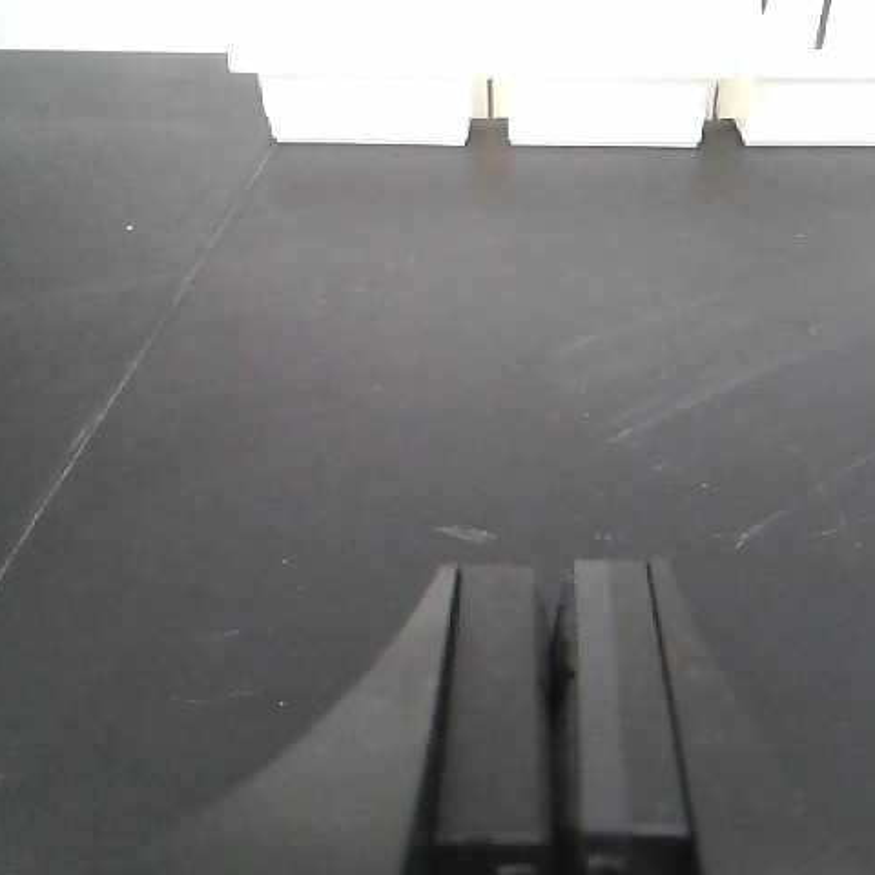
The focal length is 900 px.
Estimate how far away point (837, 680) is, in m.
0.267
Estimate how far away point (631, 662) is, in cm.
9.1
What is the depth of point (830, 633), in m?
0.281
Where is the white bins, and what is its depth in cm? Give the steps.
Location: (602, 110)
Endpoints: (496, 73), (731, 73)
Apparent size = 731 - 496 = 235 px
Actual size ≈ 14.7 cm
Distance from the camera = focal length * actual size / apparent size = 900 * 14.7 / 235 = 56.3 cm
